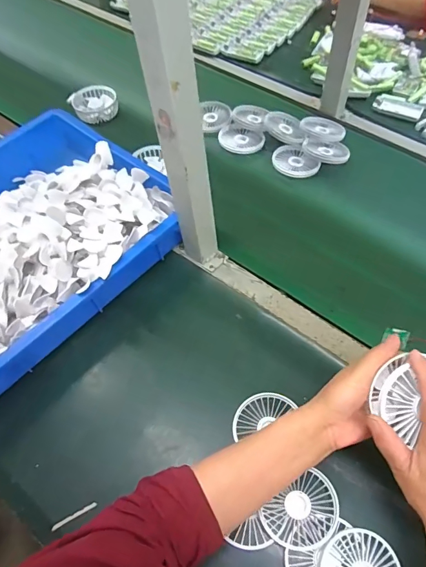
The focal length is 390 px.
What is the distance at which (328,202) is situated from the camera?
0.732 metres

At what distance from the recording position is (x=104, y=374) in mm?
553

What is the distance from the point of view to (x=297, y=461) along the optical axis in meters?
0.370

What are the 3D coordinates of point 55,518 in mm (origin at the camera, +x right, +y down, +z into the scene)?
(-189, 286, 454)

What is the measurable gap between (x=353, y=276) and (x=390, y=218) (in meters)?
0.119

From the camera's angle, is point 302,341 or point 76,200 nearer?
point 302,341

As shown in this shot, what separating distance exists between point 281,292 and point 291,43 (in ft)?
2.350

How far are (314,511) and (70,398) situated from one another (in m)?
0.350

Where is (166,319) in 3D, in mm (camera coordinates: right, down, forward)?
(-67, 56, 582)

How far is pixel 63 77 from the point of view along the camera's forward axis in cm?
136.3

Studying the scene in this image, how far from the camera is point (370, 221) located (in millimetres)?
705

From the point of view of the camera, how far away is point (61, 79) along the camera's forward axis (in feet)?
4.479

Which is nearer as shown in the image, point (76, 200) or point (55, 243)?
point (55, 243)

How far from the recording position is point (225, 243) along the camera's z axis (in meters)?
0.778

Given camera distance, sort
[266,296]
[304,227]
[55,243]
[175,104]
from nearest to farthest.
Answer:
[175,104], [55,243], [266,296], [304,227]

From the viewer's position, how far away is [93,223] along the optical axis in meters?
0.564

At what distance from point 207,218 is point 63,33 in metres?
1.074

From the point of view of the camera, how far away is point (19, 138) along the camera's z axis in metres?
0.746

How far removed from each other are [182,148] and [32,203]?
269 millimetres

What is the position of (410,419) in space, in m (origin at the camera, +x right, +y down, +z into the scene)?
(0.194, 0.135, 0.359)

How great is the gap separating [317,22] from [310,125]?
434 mm

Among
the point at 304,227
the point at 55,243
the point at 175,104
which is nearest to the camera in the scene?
the point at 175,104
